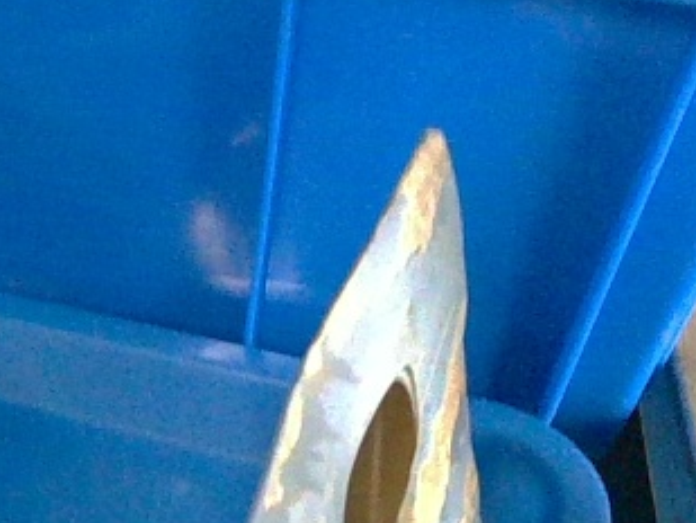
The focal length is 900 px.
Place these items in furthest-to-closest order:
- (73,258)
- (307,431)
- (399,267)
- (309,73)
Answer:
(73,258) → (309,73) → (399,267) → (307,431)

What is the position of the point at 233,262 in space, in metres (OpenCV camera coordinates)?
(-0.035, 0.000, 0.276)

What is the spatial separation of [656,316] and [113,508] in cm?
16.6

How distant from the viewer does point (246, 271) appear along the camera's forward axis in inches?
10.89

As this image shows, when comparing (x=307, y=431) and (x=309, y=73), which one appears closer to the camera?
(x=307, y=431)

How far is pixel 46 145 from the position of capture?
26.3 centimetres

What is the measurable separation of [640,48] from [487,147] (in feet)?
0.140

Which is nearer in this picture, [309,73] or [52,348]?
[309,73]

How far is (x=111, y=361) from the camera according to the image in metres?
0.283

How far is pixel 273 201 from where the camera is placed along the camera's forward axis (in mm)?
260

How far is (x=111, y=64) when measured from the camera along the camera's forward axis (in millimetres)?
245

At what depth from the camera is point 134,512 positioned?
0.261 m

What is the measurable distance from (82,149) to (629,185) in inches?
5.95

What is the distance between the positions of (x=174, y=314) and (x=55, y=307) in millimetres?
41

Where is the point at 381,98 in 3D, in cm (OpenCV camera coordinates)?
(0.8, -4.2, 23.9)

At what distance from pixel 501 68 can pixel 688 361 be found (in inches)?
5.24

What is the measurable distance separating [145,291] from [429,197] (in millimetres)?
179

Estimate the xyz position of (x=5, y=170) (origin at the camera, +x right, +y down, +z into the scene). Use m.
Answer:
(-0.105, -0.028, 0.270)

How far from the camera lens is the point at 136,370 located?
283 millimetres

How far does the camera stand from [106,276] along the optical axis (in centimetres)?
28.7

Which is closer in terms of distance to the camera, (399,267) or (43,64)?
(399,267)

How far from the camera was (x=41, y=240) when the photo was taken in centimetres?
28.3

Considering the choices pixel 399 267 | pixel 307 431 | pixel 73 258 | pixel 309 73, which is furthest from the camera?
pixel 73 258
